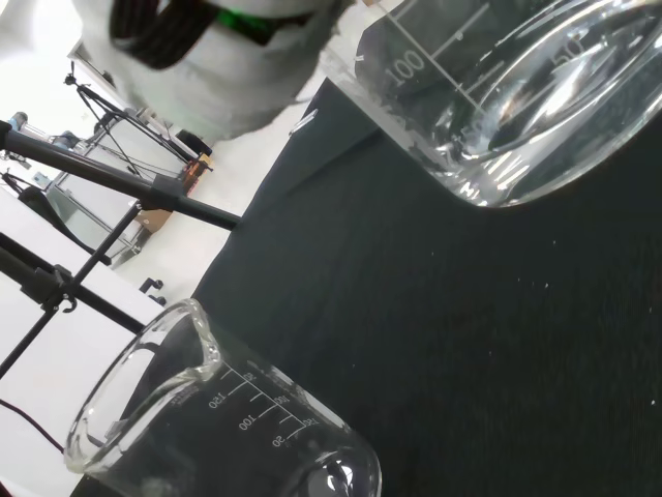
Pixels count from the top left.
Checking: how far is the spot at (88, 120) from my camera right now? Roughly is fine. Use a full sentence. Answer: The estimated depth of the spot at (88, 120) from the camera is 511 cm.
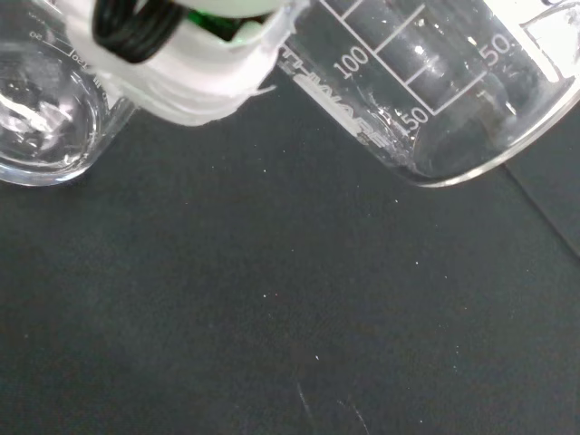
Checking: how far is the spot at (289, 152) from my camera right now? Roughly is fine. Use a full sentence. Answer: The estimated depth of the spot at (289, 152) from the camera is 33 cm.
